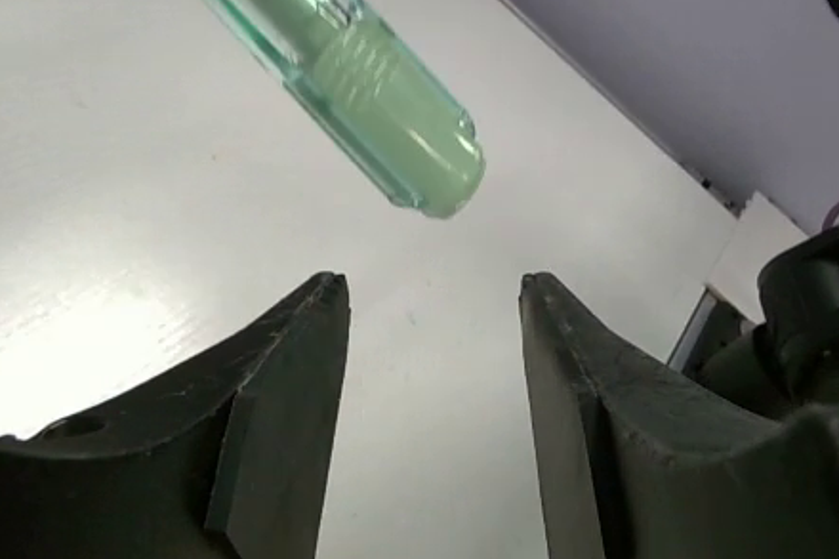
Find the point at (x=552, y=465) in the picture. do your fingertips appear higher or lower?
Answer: Higher
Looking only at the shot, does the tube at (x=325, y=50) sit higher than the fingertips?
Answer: Yes
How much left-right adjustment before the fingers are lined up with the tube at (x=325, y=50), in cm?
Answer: Left: 2.1 cm
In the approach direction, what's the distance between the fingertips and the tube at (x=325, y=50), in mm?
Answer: About 33 mm
